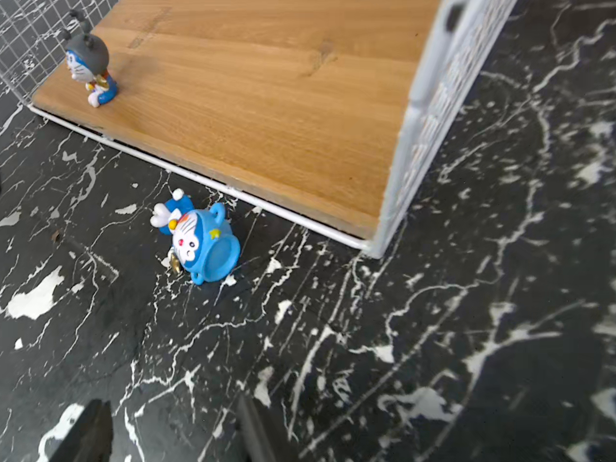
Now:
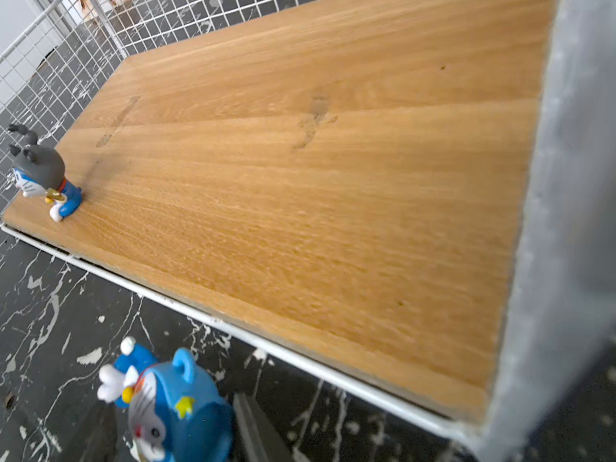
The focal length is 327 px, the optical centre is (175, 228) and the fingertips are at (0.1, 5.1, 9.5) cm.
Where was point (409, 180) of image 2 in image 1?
[375, 108]
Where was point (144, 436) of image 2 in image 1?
[183, 246]
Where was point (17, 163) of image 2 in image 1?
[71, 46]
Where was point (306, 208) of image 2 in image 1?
[304, 119]
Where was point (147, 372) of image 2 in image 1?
[191, 212]
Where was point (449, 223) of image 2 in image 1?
[390, 136]
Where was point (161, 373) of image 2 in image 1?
[201, 213]
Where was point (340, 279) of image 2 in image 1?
[318, 163]
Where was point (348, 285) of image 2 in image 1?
[322, 167]
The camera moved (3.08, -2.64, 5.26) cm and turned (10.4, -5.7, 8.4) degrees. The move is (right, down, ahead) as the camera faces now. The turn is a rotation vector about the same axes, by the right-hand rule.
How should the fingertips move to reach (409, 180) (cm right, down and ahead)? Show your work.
Same point in image 1: (375, 108)
Lens distortion: small, but non-square pixels can throw off triangulation
Depth by eye ~ 10.8 cm
Right of the camera = (x - centre x) * depth / focal length = (409 - 175) * 10.8 / 327 = 7.7 cm
Down from the camera = (y - centre y) * depth / focal length = (180 - 228) * 10.8 / 327 = -1.6 cm
Offset = (right, down, depth) - fingertips = (7.7, -1.6, 10.8) - (0.1, 5.1, 9.5) = (7.6, -6.7, 1.3) cm
Between the fingers? no
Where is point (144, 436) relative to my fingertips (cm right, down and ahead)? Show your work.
Same point in image 1: (183, 246)
Lens distortion: small, but non-square pixels can throw off triangulation
Depth by eye ~ 8.7 cm
Right of the camera ~ -0.8 cm
Down from the camera ~ 5.2 cm
Offset = (right, down, depth) - fingertips = (-0.8, 5.2, 8.7) - (0.1, 5.1, 9.5) = (-0.9, 0.1, -0.8) cm
Between the fingers? yes
